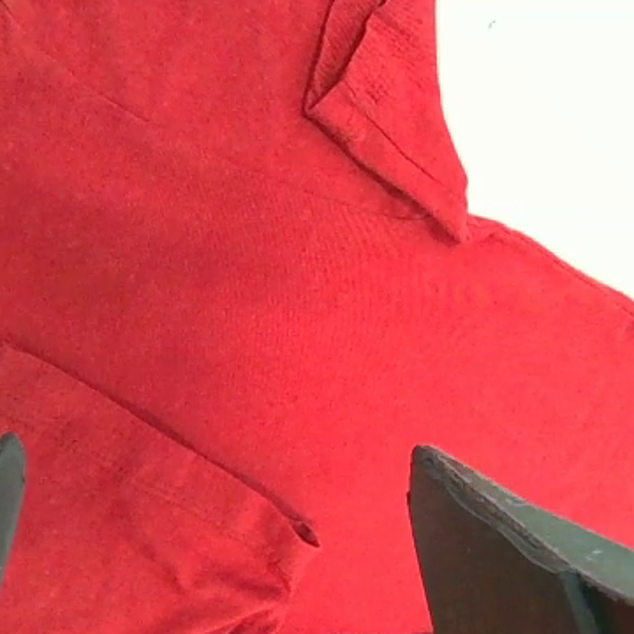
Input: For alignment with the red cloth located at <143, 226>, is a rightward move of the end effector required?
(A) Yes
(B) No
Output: B
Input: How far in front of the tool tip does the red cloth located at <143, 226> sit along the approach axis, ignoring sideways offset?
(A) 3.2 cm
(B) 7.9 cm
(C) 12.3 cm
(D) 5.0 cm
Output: C
